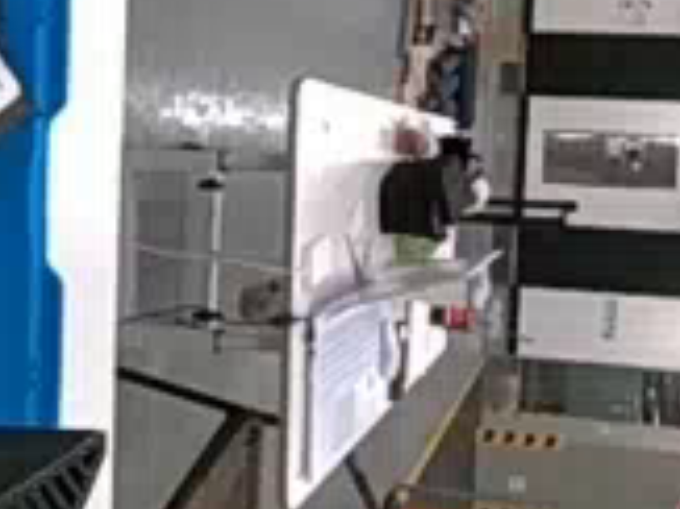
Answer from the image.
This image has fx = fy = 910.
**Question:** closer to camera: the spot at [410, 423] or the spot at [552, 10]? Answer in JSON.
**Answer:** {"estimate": "spot at [410, 423]"}

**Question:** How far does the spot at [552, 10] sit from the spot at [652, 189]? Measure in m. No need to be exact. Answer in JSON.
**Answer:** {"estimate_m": 2.1}

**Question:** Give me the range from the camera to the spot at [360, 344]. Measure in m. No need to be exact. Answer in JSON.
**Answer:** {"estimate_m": 1.6}

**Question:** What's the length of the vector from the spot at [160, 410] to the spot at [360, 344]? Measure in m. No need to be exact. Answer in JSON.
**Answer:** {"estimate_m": 1.1}

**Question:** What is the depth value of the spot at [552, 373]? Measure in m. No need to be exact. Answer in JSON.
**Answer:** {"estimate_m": 9.1}

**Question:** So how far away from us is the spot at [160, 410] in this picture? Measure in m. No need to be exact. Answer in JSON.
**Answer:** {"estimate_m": 2.5}

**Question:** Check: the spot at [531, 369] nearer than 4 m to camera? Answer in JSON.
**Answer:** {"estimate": false}

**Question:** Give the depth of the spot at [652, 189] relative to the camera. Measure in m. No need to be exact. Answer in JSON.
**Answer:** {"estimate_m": 8.7}

